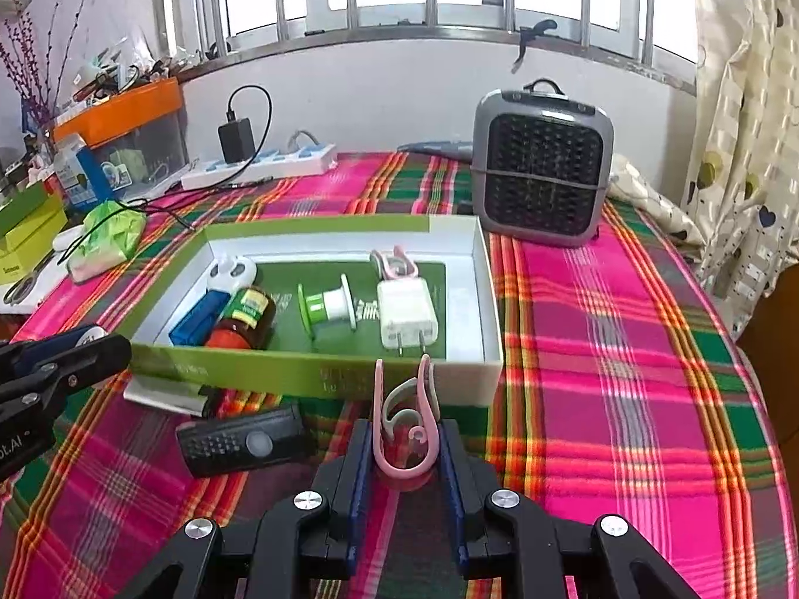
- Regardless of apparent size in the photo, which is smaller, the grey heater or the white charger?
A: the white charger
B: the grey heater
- A
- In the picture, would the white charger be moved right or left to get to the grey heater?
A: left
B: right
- B
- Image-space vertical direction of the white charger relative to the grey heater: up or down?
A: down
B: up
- A
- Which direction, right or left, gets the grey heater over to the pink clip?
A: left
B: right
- A
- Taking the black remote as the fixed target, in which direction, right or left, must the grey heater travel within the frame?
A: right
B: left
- B
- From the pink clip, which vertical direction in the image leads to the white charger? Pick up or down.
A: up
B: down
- A
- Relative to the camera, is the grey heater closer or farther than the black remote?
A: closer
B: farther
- B
